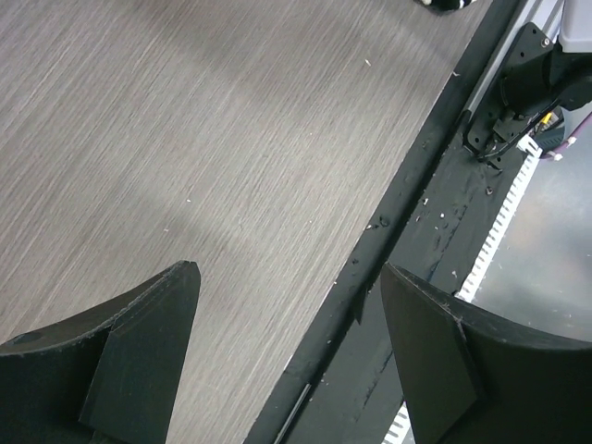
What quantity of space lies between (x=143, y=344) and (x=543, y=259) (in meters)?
0.536

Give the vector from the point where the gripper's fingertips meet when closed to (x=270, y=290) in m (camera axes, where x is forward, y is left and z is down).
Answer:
(0.222, 0.023, 0.050)

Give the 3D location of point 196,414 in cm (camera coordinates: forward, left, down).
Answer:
(34.7, 9.7, 18.4)

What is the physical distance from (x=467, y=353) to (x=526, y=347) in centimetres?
1.8

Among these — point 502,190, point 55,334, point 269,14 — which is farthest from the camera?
point 502,190

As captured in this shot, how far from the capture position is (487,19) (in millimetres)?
469

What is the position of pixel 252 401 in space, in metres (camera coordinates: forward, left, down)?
(0.363, 0.044, 0.179)

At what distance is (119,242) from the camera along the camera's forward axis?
32.9cm

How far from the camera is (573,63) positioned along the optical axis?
0.354 meters

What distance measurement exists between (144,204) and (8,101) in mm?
139

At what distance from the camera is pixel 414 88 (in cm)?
42.9

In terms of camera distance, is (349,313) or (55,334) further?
(349,313)

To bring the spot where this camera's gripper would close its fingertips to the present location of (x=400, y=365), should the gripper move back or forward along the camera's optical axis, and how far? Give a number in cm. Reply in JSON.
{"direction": "back", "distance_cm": 2.9}

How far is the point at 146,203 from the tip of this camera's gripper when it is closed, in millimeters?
235

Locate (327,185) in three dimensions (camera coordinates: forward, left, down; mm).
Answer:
(393, -33, -42)

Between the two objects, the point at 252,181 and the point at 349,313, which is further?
the point at 349,313

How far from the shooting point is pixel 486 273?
0.451m

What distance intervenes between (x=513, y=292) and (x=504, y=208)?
0.359ft

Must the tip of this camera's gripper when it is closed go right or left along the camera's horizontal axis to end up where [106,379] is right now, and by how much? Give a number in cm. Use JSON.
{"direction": "left", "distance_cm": 3.7}

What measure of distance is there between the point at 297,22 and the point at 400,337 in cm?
36.7

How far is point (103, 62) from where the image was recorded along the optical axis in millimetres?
328

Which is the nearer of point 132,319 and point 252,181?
point 132,319

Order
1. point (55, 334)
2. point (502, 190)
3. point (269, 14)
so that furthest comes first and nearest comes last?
point (502, 190) → point (269, 14) → point (55, 334)

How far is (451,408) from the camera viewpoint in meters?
0.083

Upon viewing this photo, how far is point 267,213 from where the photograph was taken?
0.372m

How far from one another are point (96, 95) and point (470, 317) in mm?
355

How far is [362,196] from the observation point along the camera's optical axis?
1.327ft
